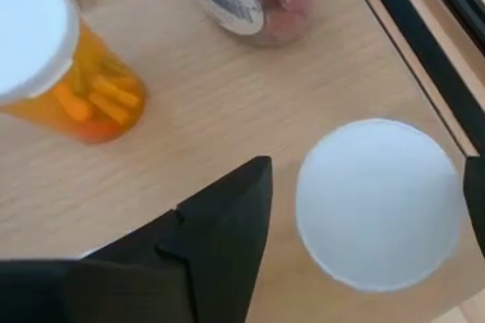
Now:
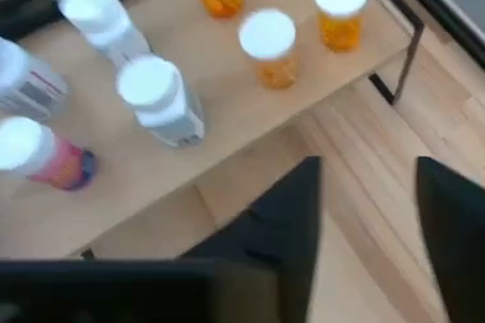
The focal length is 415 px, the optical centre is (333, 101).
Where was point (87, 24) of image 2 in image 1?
out of view
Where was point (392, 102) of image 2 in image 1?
hidden
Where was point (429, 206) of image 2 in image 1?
on the gripper
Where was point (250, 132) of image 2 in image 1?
out of view
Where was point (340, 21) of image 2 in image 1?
hidden
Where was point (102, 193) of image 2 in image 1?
out of view
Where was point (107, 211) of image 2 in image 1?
out of view
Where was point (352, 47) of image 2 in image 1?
hidden
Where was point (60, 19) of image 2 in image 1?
out of view
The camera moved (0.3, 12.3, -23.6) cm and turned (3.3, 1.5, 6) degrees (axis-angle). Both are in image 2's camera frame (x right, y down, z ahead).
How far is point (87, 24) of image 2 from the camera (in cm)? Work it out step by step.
Match in image 1: out of view, so can't triangulate
Depth by eye ≈ 32.4 cm
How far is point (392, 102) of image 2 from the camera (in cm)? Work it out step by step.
Match in image 1: hidden, so can't triangulate
Depth by eye ≈ 53.1 cm
